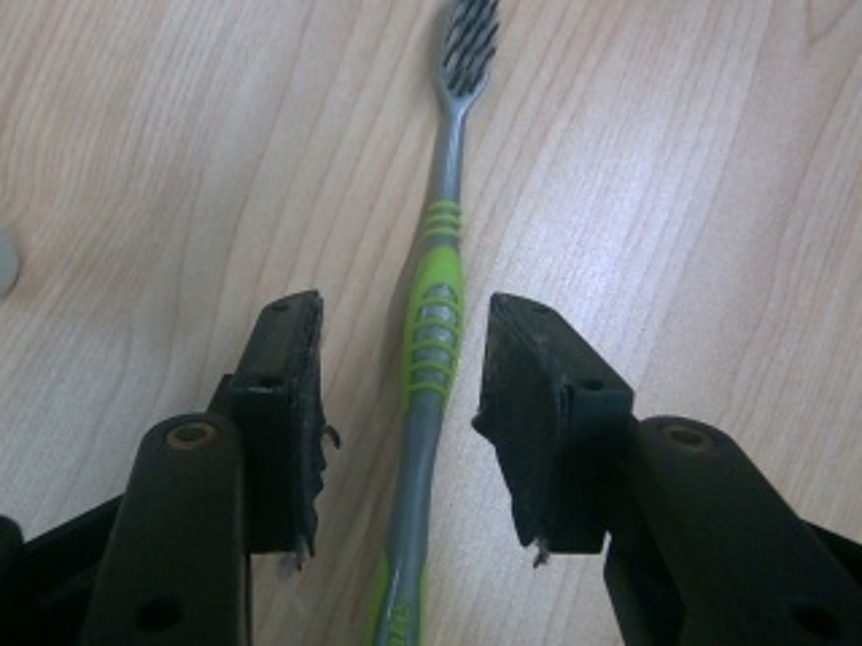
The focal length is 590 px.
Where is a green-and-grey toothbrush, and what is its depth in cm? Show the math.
Pixel: (432, 343)
Opposite edges: (408, 319), (462, 326)
Apparent size = √((462 − 408)² + (326 − 319)²) = 54 px
Real size ≈ 1.2 cm
Distance from the camera = focal length × real size ÷ apparent size = 590 × 1.2 ÷ 54 = 13.1 cm
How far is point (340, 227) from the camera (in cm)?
14.2
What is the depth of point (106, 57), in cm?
14.4
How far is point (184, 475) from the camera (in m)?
0.07
